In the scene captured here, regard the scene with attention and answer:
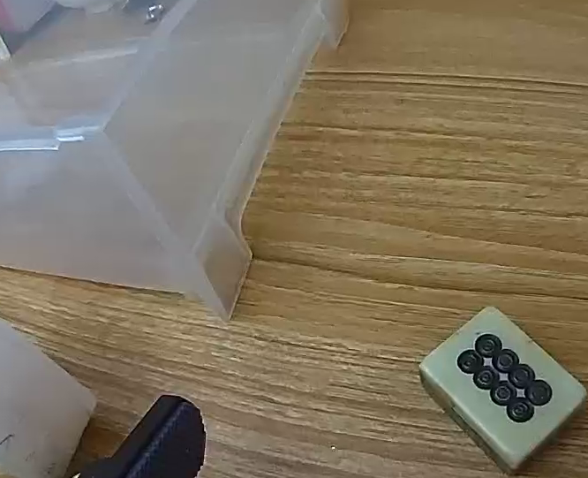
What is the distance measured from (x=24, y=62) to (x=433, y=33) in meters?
0.28

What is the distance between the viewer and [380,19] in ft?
0.81

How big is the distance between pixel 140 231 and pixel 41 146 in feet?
0.11

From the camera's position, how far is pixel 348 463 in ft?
0.42

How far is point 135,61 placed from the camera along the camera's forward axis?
12.0 cm

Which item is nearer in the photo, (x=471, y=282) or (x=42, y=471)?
(x=42, y=471)

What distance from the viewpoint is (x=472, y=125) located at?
0.614 feet

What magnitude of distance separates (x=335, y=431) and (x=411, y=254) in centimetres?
5.8

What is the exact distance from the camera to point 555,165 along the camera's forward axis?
0.17m

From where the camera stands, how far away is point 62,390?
12.5 cm

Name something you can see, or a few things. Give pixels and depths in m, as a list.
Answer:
- worktop (530, 212): 0.158 m
- green tile (503, 389): 0.113 m

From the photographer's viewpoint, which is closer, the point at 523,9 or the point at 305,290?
the point at 305,290

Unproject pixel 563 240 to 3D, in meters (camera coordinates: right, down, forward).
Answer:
(0.080, 0.000, 0.149)

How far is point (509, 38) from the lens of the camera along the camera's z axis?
8.45 inches

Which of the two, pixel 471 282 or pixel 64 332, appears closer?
pixel 471 282

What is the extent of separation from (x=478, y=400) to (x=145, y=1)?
262mm

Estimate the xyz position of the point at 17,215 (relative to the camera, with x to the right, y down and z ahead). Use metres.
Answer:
(-0.089, -0.008, 0.158)

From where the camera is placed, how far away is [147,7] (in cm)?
27.6
